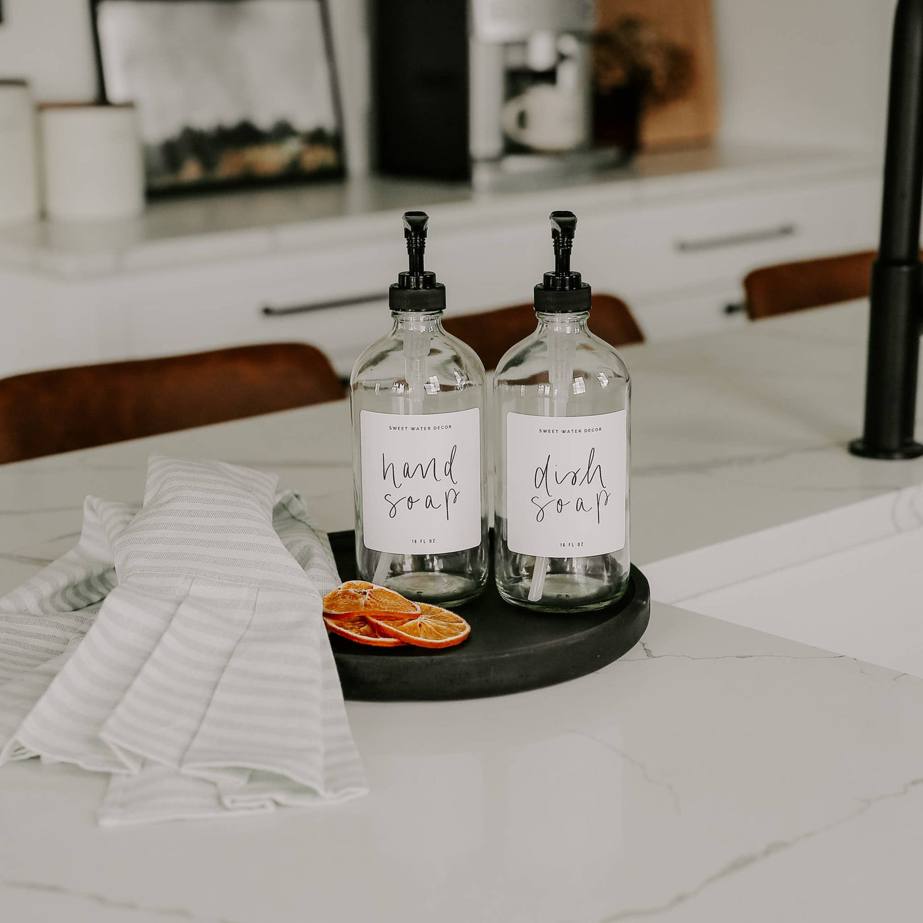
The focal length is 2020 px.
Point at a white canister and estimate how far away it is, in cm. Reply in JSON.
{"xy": [91, 161], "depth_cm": 258.9}
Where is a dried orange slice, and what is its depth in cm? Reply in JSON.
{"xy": [422, 627], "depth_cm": 99.2}
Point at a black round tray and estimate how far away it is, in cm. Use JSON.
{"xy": [491, 645], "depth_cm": 99.2}
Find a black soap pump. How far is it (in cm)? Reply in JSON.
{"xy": [562, 277], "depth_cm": 99.6}
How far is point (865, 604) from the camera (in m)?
1.295
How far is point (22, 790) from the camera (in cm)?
91.6
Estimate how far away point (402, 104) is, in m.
3.109
